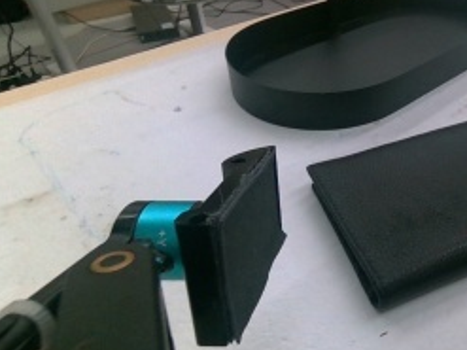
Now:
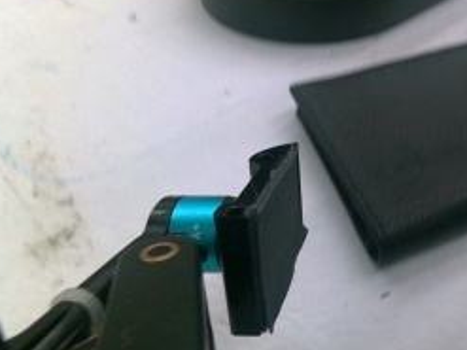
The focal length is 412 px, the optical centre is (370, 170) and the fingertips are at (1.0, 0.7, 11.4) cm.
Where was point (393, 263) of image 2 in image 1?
[390, 308]
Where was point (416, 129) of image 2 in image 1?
[408, 199]
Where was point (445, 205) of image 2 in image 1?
[430, 260]
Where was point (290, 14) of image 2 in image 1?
[304, 105]
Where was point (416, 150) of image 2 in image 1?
[408, 216]
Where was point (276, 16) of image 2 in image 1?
[293, 107]
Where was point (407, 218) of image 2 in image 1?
[400, 271]
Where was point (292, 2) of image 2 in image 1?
[305, 96]
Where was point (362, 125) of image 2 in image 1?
[364, 197]
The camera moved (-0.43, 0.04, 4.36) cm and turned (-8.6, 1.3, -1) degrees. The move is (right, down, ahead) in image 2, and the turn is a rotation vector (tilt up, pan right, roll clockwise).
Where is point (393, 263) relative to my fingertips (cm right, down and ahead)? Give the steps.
In image 1: (390, 308)
Lens distortion: small
With the camera's turn undone = (390, 308) rotated by (8.6, -1.3, 1) degrees = (378, 242)
Shift in y = 242 - 263 = -21 px
Pixels from centre = 242 - 170 = 72 px
Depth = (focal length * move down - pixels from centre * move ahead) / shift = (412 * 0.04 - 72 * 4.36) / (-21) = (16.48 - 313.92) / (-21) = -297.44 / (-21) = 14.2 cm
Right of the camera = (x - centre x) * depth / focal length = (393 - 370) * 14.2 / 412 = 0.8 cm
Down from the camera = (y - centre y) * depth / focal length = (263 - 170) * 14.2 / 412 = 3.2 cm
Offset = (right, down, depth) - fingertips = (0.8, 3.2, 14.2) - (1.0, 0.7, 11.4) = (-0.2, 2.5, 2.8) cm
Would the fingertips close on that exact spot? no
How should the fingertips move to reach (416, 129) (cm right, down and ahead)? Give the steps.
In image 1: (408, 199)
Lens distortion: small
With the camera's turn undone = (408, 199) rotated by (8.6, -1.3, 1) degrees = (399, 138)
Shift in x = 399 - 416 = -17 px
Pixels from centre = 399 - 370 = 29 px
Depth = (focal length * move right - pixels from centre * move ahead) / shift = (412 * (-0.43) - 29 * 4.36) / (-17) = (-177.16 - 126.44) / (-17) = -303.6 / (-17) = 17.9 cm
Right of the camera = (x - centre x) * depth / focal length = (416 - 370) * 17.9 / 412 = 2.0 cm
Down from the camera = (y - centre y) * depth / focal length = (129 - 170) * 17.9 / 412 = -1.8 cm
Offset = (right, down, depth) - fingertips = (2.0, -1.8, 17.9) - (1.0, 0.7, 11.4) = (1.0, -2.5, 6.5) cm
Would the fingertips close on that exact spot? no
